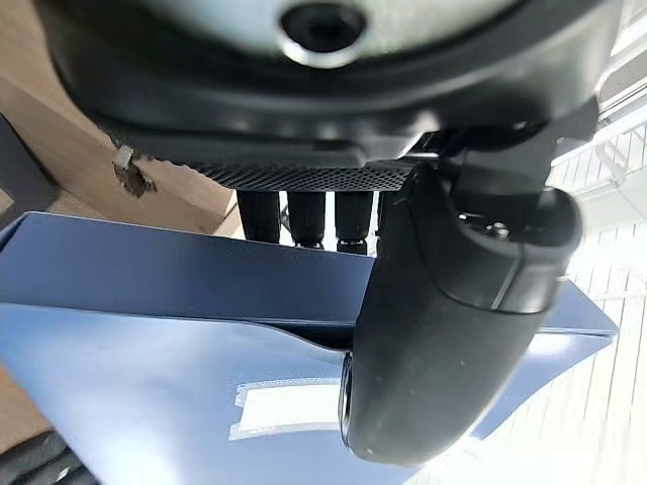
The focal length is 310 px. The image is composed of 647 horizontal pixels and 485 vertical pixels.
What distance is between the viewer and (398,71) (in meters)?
0.046

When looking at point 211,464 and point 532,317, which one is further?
point 211,464

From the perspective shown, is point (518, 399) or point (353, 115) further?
point (518, 399)

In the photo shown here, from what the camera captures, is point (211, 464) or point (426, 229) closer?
point (426, 229)

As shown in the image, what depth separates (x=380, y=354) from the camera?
8.1cm

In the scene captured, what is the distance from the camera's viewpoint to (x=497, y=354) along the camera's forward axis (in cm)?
6.7

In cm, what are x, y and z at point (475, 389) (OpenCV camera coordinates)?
(3.3, 3.3, 7.4)

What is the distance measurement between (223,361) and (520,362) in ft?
0.347

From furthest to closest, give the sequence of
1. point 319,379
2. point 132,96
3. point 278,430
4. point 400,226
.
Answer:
point 278,430 > point 319,379 > point 400,226 > point 132,96

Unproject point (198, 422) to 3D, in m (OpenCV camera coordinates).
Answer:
(-0.069, 0.084, 0.151)

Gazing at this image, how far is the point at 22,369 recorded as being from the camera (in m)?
0.105

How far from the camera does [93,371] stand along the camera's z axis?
11.6 centimetres

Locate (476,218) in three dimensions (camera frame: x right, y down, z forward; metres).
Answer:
(0.026, -0.007, 0.059)

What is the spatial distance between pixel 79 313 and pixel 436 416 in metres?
0.118

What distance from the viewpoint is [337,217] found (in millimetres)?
131

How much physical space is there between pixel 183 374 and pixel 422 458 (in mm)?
97

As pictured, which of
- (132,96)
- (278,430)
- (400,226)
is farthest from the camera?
(278,430)

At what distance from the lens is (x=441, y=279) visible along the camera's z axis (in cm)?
6.0

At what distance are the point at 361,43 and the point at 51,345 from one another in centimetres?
13.5

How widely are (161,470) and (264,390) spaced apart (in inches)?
3.65

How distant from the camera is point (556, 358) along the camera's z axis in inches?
5.60

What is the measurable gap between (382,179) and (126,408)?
0.488 feet

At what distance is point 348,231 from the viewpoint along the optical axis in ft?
0.456
